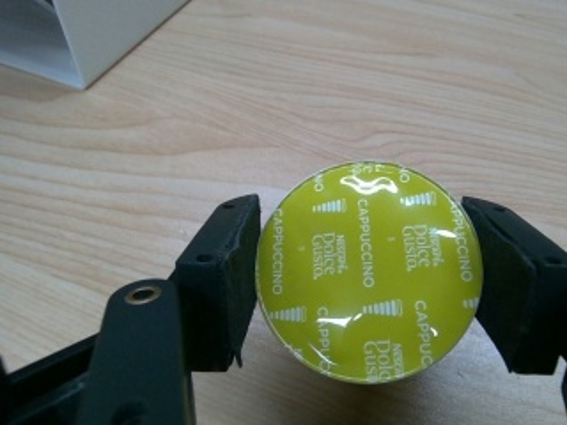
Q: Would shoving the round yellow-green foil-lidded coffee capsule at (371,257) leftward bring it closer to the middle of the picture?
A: yes
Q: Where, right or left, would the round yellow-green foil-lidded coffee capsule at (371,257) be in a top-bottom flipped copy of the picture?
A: right
